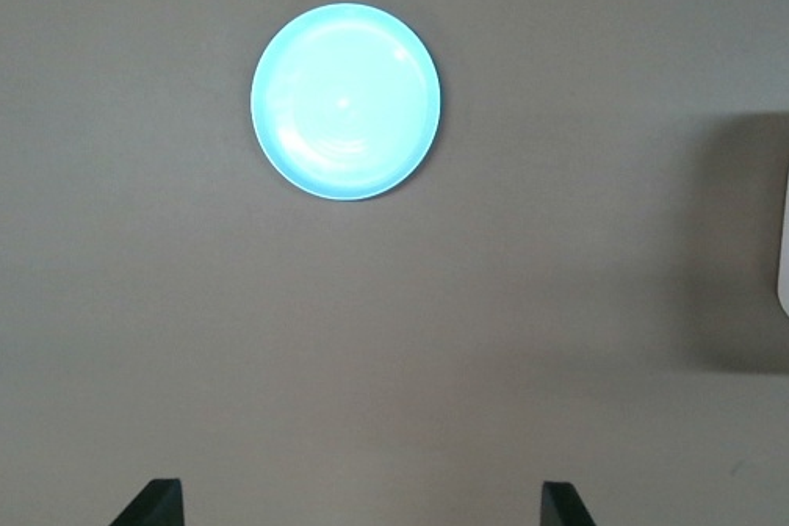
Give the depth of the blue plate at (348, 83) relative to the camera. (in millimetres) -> Somewhere near 592 mm.
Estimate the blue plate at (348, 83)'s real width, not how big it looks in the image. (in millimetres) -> Close to 184 mm.
